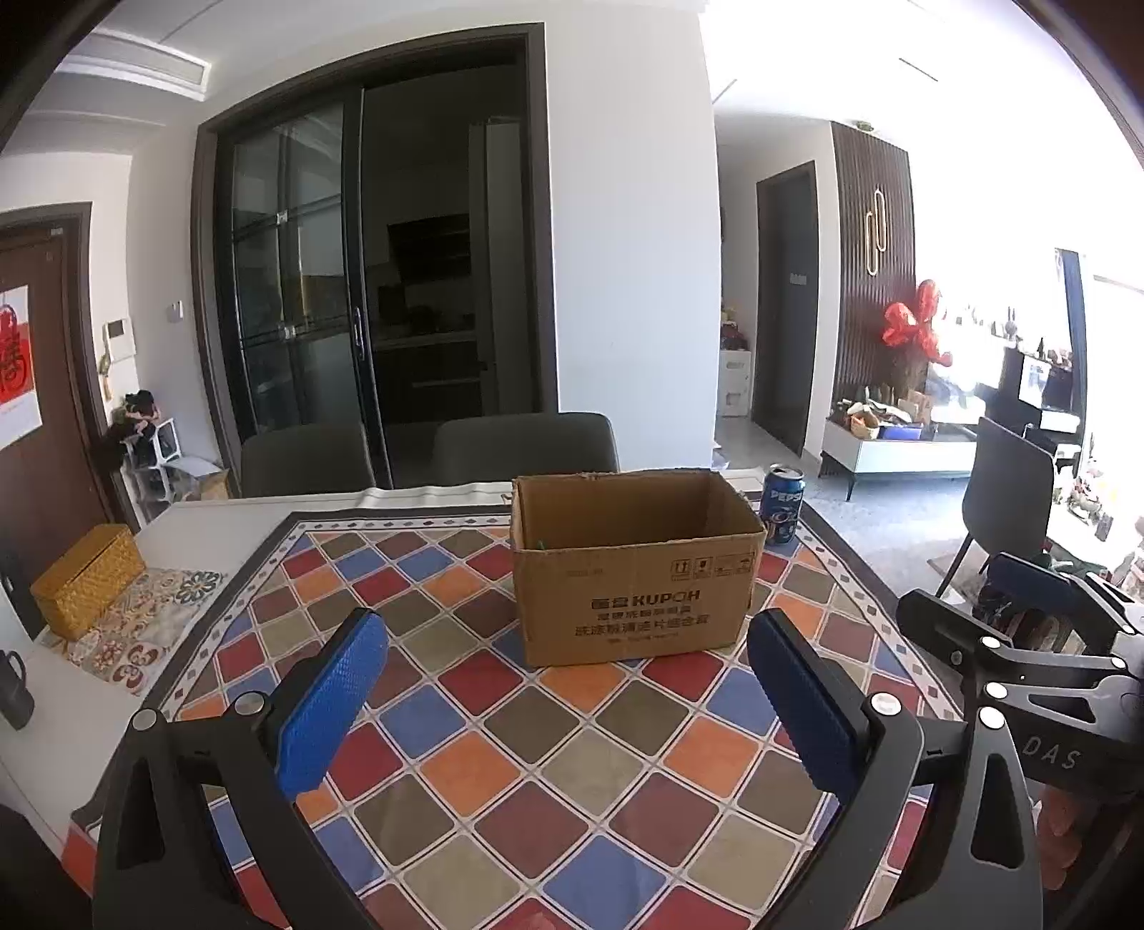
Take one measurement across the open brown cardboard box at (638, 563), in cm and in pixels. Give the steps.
Real span ≈ 20.6 cm
Opposite edges: (633, 471), (644, 658)
Apparent span = √((644 - 633)² + (658 - 471)²) = 187 px
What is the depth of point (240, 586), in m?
0.54
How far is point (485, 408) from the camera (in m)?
1.85
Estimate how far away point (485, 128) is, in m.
1.30
